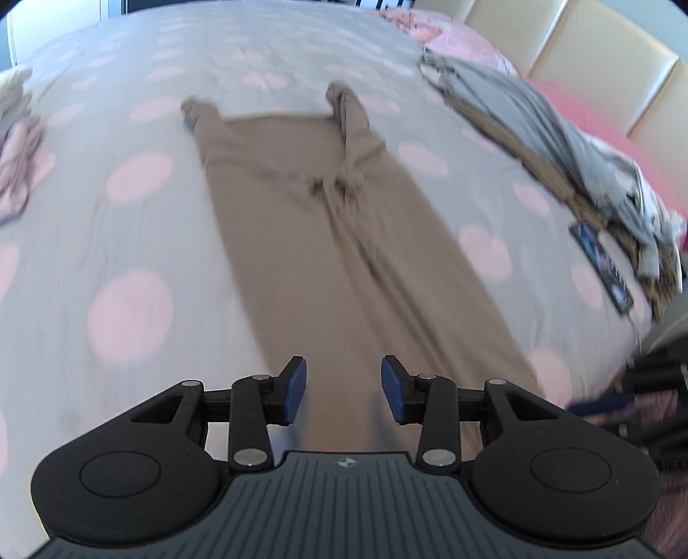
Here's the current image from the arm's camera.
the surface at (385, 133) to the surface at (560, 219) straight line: 293 millimeters
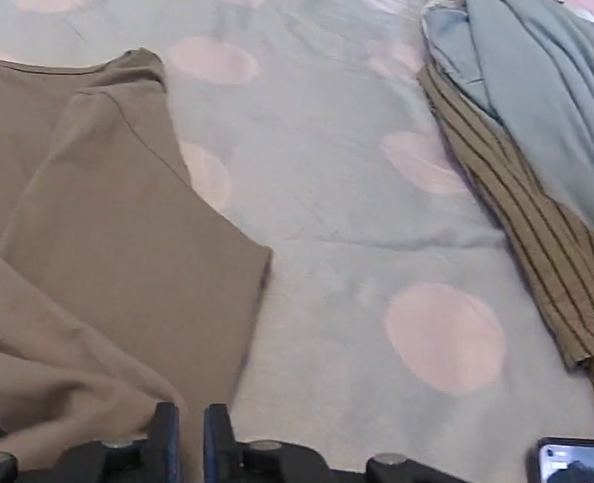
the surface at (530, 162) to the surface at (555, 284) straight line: 100 millimeters
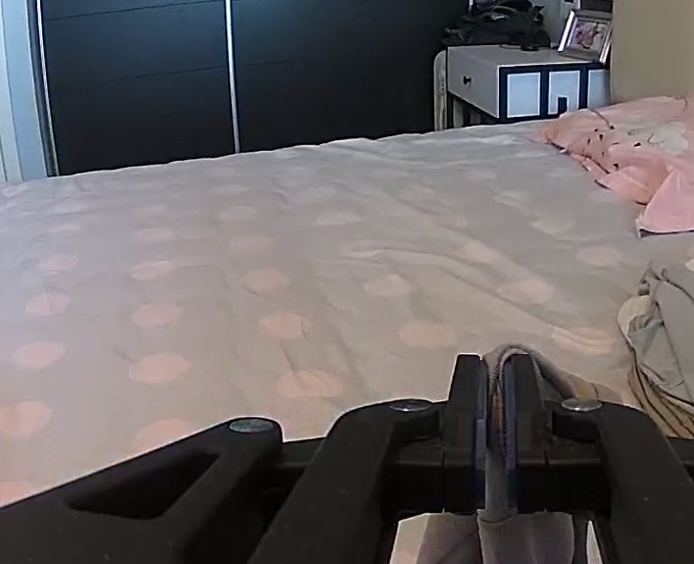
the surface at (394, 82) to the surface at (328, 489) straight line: 2675 millimeters
